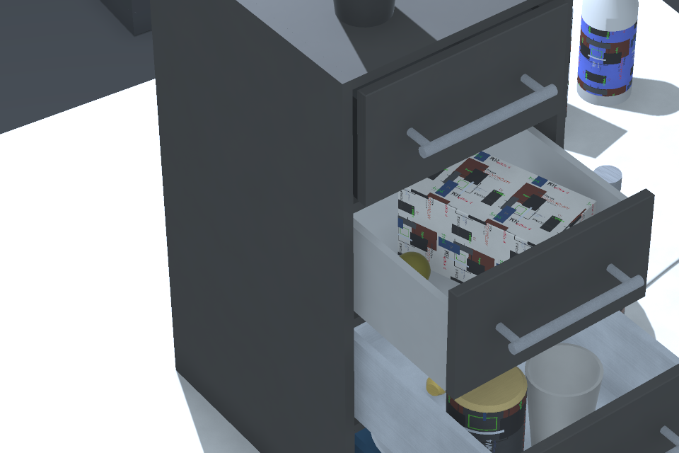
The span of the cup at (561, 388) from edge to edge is 0.07 metres.
